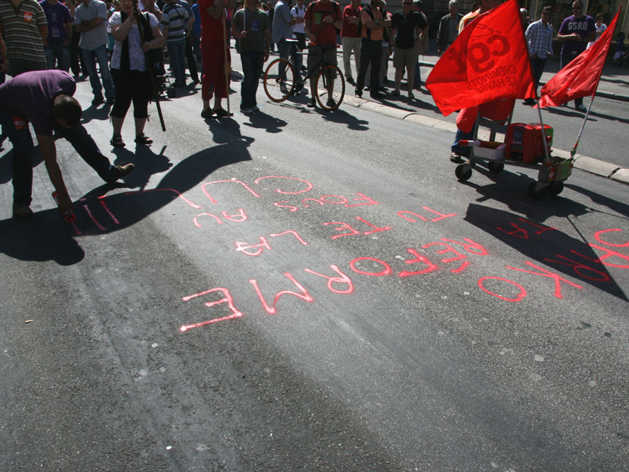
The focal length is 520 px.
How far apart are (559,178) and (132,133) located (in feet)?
20.1

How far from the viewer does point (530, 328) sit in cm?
342

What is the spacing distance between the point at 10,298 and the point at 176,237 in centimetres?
141

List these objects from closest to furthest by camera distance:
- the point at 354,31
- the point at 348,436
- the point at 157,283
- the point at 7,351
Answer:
the point at 348,436 → the point at 7,351 → the point at 157,283 → the point at 354,31

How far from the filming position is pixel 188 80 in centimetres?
1357

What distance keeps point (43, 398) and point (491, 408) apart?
2.41m

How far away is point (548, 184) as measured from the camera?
5.55 meters

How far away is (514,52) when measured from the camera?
5203mm

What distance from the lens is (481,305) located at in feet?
12.1

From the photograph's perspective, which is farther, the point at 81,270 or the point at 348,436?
the point at 81,270

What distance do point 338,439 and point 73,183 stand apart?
475 cm

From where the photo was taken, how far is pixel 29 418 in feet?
8.73

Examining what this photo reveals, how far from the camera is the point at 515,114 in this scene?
10.1 m

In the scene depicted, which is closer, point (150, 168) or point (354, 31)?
point (150, 168)

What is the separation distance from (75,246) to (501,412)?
12.0 ft

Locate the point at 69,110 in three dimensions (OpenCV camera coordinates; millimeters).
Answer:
(-2102, -1081, 4453)

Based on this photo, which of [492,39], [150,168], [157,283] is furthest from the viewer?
[150,168]

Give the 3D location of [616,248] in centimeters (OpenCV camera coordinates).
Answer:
(271, 12, 459)

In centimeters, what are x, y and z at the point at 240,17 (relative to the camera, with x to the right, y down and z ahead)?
(-132, -391, 921)

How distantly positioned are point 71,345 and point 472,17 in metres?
6.14

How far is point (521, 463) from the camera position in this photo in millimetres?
2428

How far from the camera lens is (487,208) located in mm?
5461
